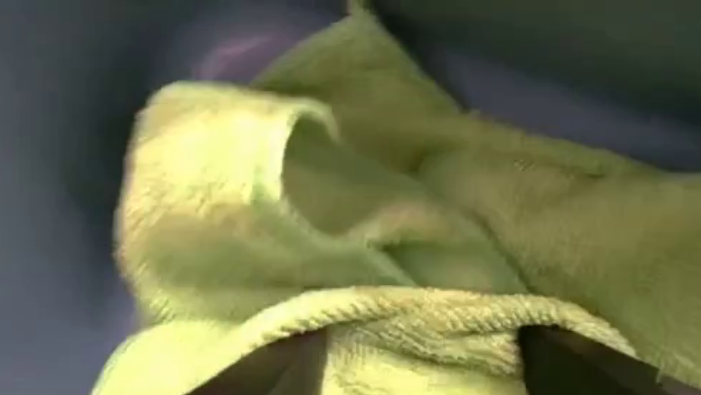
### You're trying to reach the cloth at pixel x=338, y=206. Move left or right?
left

